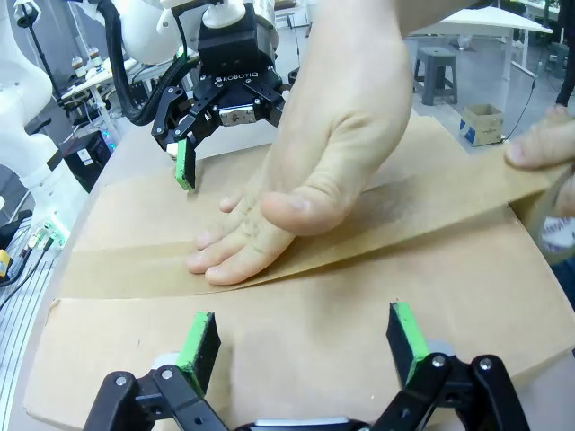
Camera distance of the surface at <327, 214>?
Answer:
13.3 centimetres.
Camera distance of the surface at <54, 249>?
Answer:
60.2 centimetres.
Camera distance of the surface at <121, 346>?
Answer:
16.8 centimetres.
Camera distance of the surface at <542, 94>?
Answer:
218.4 centimetres.
